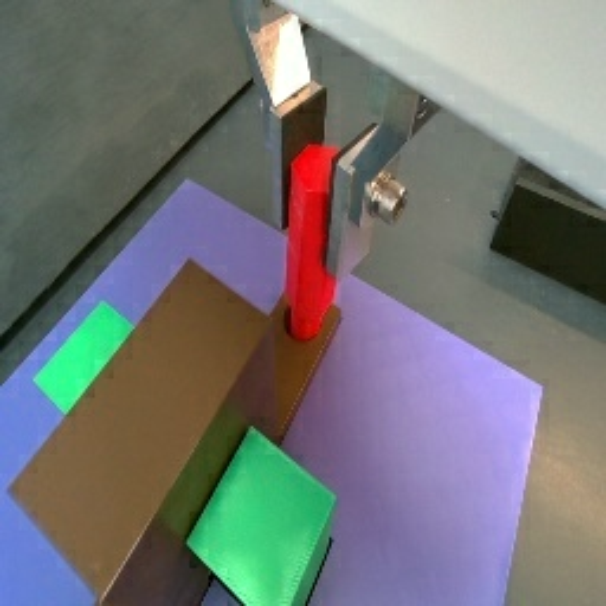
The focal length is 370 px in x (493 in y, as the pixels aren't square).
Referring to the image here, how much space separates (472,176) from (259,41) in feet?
0.89

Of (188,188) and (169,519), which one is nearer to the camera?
(169,519)

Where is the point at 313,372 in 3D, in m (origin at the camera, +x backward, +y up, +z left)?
(-0.178, -0.024, -0.009)

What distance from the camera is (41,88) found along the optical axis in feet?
0.91

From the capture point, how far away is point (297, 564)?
96 millimetres

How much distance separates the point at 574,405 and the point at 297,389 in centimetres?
18.5

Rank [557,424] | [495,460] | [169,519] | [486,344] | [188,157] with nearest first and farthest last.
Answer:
[169,519]
[495,460]
[557,424]
[486,344]
[188,157]

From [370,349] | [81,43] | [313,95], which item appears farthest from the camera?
[81,43]

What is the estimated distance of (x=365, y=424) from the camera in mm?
170

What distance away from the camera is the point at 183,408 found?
9.0 cm

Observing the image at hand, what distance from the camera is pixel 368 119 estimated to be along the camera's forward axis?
37.2cm

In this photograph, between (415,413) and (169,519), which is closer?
(169,519)

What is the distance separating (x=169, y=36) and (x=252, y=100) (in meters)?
0.09

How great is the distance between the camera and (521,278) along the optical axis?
0.28 metres

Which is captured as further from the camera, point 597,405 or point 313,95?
point 597,405

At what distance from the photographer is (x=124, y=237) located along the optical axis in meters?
0.30

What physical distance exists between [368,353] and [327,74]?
31.0cm

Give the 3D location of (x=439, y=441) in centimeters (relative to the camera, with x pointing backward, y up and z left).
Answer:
(-16.6, -4.6, -6.5)

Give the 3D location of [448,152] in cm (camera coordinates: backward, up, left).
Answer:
(-34.6, 10.8, -14.3)

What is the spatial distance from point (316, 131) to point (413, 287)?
0.516 feet

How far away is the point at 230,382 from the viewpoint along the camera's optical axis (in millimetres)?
94

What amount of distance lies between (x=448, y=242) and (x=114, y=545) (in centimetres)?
28.0

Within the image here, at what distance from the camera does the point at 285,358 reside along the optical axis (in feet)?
0.58
